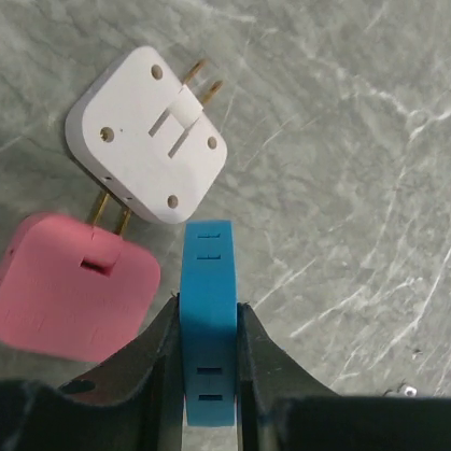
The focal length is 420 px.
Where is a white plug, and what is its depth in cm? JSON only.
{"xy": [141, 131], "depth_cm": 17.4}
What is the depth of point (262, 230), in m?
0.253
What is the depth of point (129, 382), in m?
0.078
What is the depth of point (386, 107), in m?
0.293
